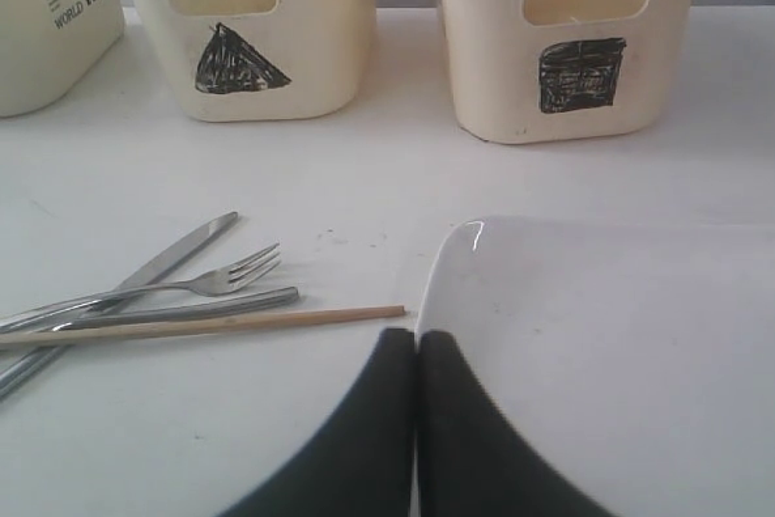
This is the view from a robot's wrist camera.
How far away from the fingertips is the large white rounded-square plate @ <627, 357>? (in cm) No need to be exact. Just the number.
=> 23
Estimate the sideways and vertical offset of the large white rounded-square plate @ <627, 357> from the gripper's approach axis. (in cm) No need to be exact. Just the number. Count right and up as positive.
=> (11, -11)
